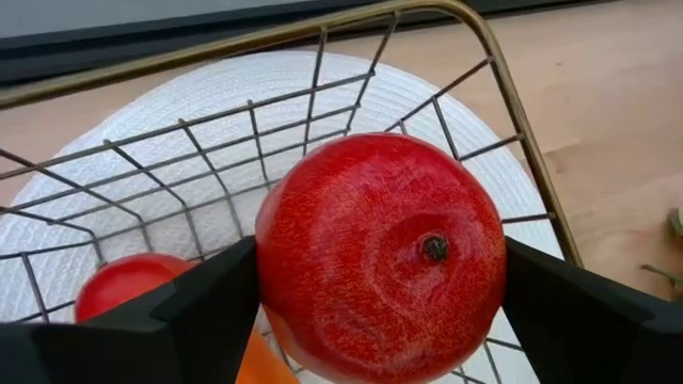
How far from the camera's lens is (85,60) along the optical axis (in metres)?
0.186

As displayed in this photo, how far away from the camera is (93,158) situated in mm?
195

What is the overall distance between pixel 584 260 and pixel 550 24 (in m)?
0.190

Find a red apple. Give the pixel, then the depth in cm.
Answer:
[380,256], 7.8 cm

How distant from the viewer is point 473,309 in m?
0.081

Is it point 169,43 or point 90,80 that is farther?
point 169,43

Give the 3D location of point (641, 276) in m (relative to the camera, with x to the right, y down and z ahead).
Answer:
(0.235, 0.064, 0.269)

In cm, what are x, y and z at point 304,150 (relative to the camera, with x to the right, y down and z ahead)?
(-2.4, -2.7, 20.8)

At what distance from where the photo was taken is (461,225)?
0.272 feet

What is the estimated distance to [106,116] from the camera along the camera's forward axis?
0.651 feet

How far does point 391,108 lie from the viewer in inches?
9.32

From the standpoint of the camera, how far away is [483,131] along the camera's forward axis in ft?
0.824

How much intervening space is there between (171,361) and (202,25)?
19.7 cm

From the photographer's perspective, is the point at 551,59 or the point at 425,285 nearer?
the point at 425,285

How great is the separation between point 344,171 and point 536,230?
0.221m

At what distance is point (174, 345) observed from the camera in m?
0.060

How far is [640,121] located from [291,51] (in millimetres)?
291

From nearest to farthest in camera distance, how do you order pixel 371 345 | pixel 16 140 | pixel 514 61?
pixel 371 345 → pixel 16 140 → pixel 514 61
